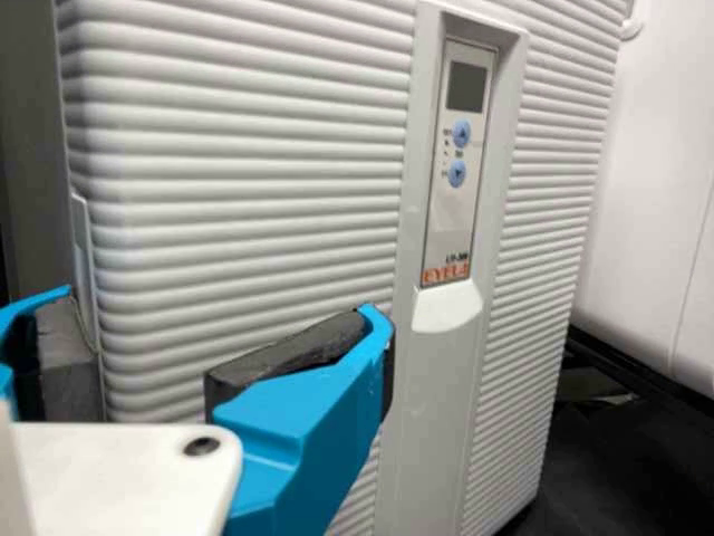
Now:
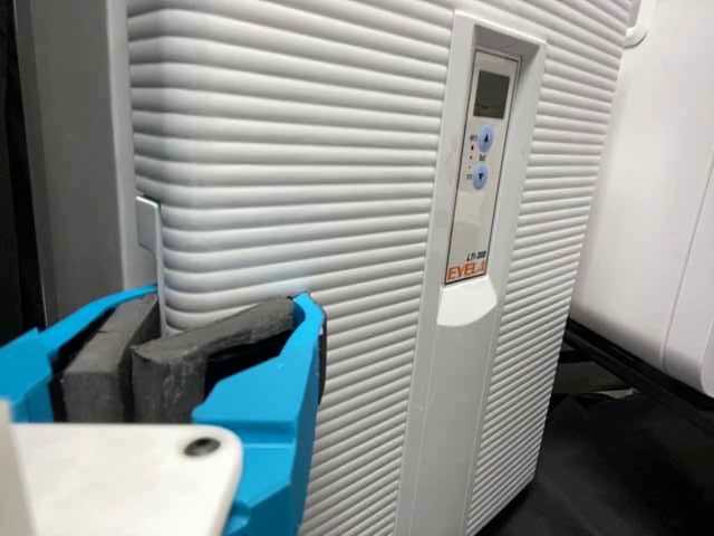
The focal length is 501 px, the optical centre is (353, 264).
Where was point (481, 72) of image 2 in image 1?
[453, 62]
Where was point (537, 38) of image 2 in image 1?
[516, 27]
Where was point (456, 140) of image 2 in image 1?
[427, 134]
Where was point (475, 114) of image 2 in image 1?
[448, 107]
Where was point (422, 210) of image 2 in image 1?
[390, 208]
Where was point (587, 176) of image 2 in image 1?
[584, 175]
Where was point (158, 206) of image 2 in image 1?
[87, 202]
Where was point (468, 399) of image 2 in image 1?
[453, 409]
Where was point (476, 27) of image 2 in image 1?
[445, 14]
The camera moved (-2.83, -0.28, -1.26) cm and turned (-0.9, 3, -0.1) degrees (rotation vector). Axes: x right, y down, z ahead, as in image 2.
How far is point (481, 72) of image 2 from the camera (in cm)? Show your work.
Same point in image 1: (453, 62)
Lens distortion: small
With the camera's turn undone = (453, 62) rotated by (0.9, -3, 0.1) degrees = (427, 55)
Disparity in x = 427 - 481 = -54 px
Pixels from centre = 427 - 353 = 74 px
Depth = (focal length * move right - pixels from centre * move ahead) / disparity = (501 * (-2.83) - 74 * (-1.26)) / (-54) = (-1417.83 - (-93.24)) / (-54) = -1324.59 / (-54) = 24.5 cm
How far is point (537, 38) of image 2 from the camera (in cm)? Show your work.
Same point in image 1: (516, 27)
Lens distortion: small
With the camera's turn undone = (516, 27) rotated by (0.9, -3, 0.1) degrees = (489, 21)
Disparity in x = 489 - 537 = -48 px
Pixels from centre = 489 - 353 = 136 px
Depth = (focal length * move right - pixels from centre * move ahead) / disparity = (501 * (-2.83) - 136 * (-1.26)) / (-48) = (-1417.83 - (-171.36)) / (-48) = -1246.47 / (-48) = 26.0 cm
